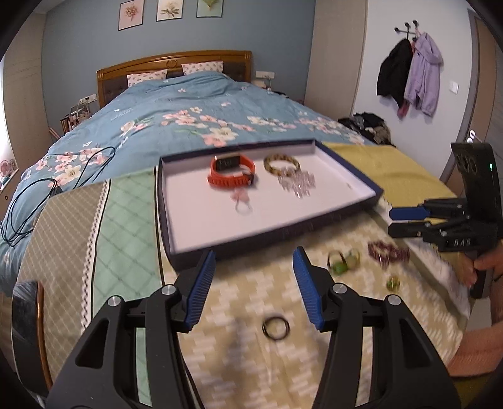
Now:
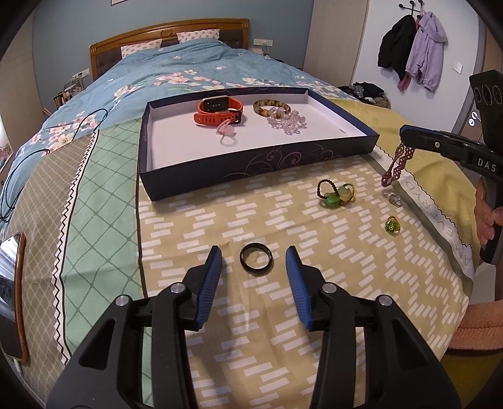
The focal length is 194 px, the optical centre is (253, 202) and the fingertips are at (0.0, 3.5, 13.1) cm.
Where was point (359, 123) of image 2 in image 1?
[364, 178]
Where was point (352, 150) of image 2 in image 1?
[358, 208]
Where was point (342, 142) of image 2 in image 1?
[349, 207]
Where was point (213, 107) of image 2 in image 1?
[225, 165]
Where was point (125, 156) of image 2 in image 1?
[142, 217]
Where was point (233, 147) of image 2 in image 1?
[248, 217]
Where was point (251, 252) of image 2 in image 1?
[271, 324]
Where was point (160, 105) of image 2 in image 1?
[171, 160]
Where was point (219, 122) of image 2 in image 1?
[233, 185]
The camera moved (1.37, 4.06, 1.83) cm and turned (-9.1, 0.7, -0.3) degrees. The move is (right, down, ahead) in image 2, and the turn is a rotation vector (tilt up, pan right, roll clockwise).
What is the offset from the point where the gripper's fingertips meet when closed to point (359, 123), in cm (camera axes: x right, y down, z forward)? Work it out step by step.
In image 1: (364, 178)
Lens distortion: too large to triangulate
Estimated depth ~ 25.2 cm
Right of the camera ~ 16.5 cm
Down from the camera ~ -12.3 cm
From the fingertips = (right, down, depth) - fingertips = (16.5, -12.3, 25.2) - (0.0, 3.5, 13.1) = (16.5, -15.8, 12.1) cm
Would the fingertips close on that exact spot? no
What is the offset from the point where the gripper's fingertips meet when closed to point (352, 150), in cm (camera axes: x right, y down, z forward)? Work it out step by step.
In image 1: (358, 208)
Lens distortion: too large to triangulate
Estimated depth ~ 22.2 cm
Right of the camera ~ 12.9 cm
Down from the camera ~ -6.8 cm
From the fingertips = (right, down, depth) - fingertips = (12.9, -6.8, 22.2) - (0.0, 3.5, 13.1) = (12.9, -10.3, 9.1) cm
Would the fingertips close on that exact spot? no
